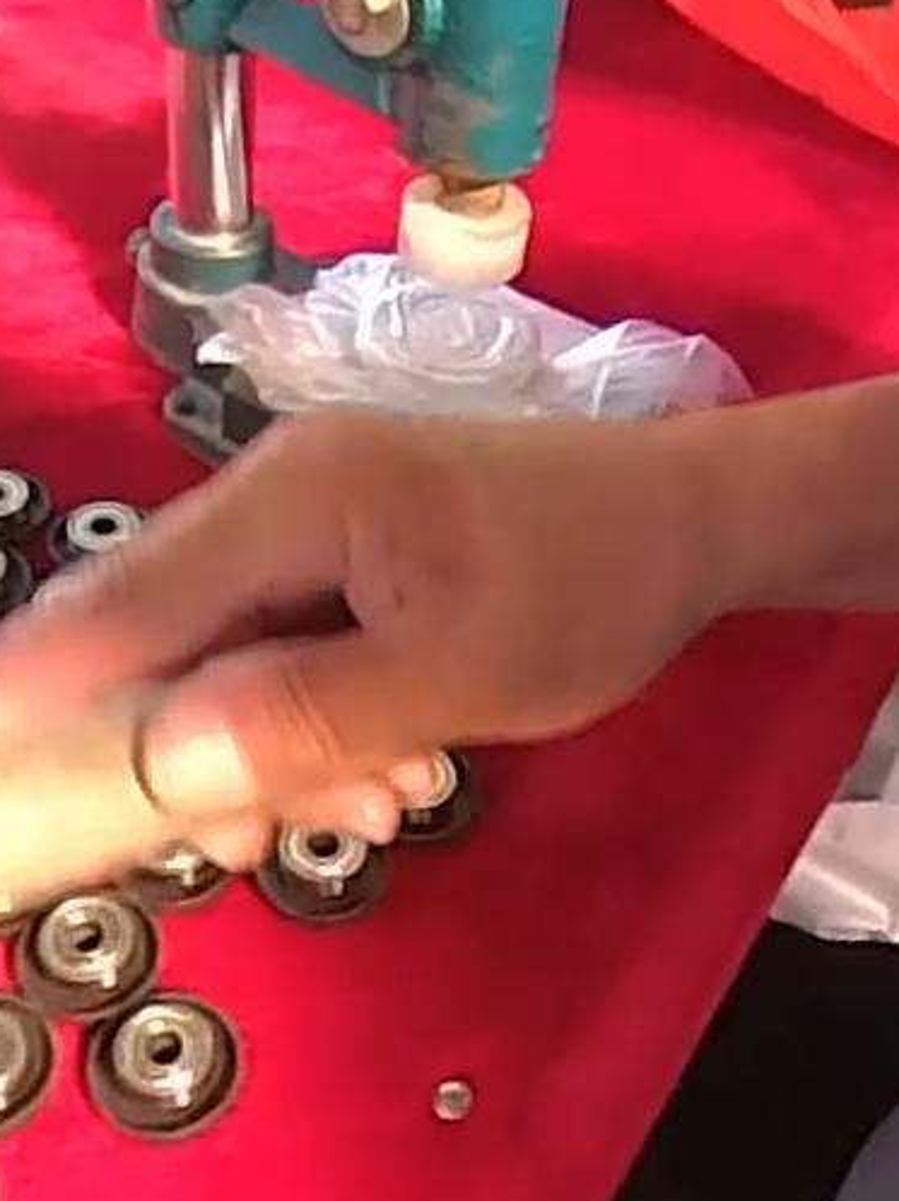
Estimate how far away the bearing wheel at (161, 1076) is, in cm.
32.8
